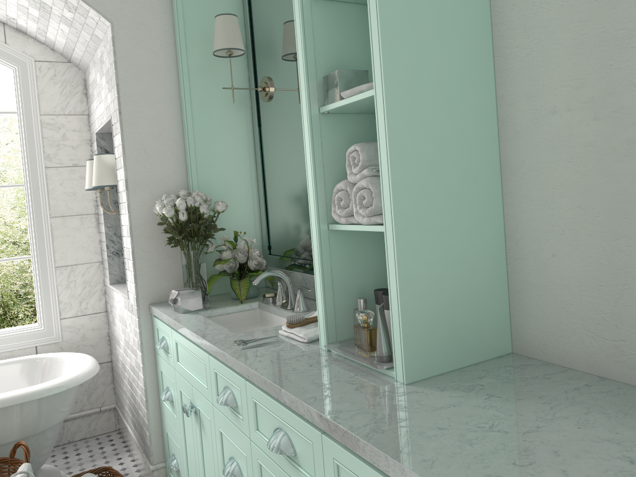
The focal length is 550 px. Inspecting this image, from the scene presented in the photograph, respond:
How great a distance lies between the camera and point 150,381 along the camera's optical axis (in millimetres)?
3184

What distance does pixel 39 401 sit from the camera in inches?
121

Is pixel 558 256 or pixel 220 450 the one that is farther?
pixel 220 450

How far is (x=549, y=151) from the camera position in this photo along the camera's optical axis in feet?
5.26

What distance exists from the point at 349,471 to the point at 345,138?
1125 millimetres

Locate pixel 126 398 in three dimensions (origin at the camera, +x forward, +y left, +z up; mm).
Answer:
(3770, 1313, -1254)

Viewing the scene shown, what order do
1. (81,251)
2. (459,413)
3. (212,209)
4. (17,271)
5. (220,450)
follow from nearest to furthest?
1. (459,413)
2. (220,450)
3. (212,209)
4. (81,251)
5. (17,271)

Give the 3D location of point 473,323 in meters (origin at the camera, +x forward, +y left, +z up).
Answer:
(1.71, -0.48, -0.34)

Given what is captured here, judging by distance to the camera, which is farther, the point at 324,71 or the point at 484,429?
the point at 324,71

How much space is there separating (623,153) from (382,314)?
0.82m

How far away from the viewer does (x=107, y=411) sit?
4.21m

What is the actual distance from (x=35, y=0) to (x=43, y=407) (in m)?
2.38

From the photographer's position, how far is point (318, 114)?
1950mm

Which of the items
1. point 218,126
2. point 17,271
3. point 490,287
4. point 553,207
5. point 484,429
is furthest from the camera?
point 17,271

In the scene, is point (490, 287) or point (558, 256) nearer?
point (558, 256)

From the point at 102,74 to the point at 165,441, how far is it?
7.40 ft

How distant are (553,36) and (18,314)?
8.85 metres

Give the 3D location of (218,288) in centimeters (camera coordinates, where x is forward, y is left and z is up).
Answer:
(332, 60, -44)

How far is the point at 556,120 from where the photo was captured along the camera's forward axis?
1.57 meters

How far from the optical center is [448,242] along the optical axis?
1658 millimetres

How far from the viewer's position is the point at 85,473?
3070 millimetres

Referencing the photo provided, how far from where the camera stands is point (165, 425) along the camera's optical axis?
3.11 m

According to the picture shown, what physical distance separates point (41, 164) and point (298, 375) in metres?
3.10
